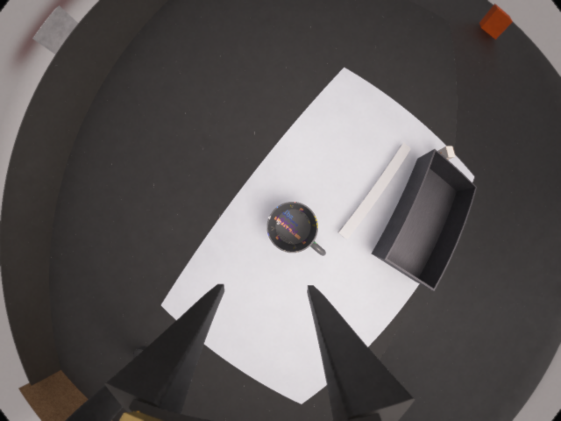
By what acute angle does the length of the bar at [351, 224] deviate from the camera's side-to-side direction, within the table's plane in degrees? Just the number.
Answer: 50
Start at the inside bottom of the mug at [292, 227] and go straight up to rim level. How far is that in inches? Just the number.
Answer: 2.2
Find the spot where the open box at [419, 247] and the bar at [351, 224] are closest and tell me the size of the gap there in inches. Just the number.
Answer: 1.0
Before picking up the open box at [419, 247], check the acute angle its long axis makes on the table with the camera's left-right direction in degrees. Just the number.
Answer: 59
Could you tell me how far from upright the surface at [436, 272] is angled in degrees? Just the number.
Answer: 0
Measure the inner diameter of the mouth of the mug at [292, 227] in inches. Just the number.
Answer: 2.6
